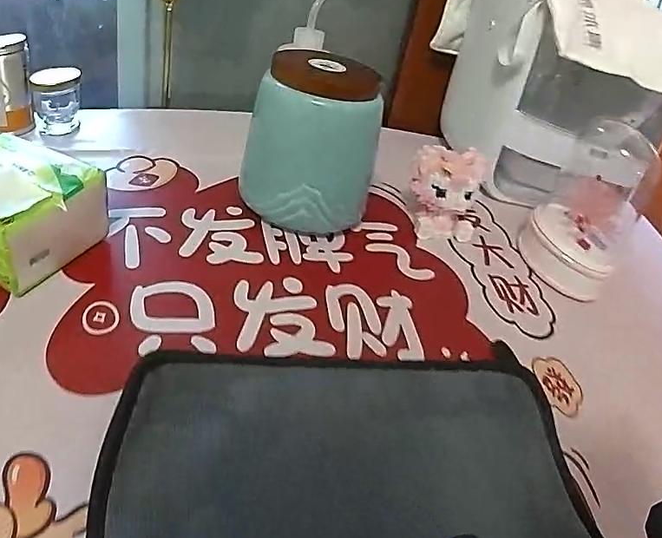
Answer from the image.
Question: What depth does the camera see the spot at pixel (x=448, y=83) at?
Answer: approx. 68 cm

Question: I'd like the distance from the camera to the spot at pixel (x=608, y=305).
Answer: approx. 51 cm

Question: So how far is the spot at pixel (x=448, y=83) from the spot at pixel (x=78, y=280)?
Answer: approx. 54 cm

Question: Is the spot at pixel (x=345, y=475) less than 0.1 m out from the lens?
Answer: no

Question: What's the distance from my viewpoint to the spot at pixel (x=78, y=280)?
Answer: approx. 36 cm

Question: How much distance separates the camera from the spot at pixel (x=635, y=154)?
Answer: approx. 44 cm

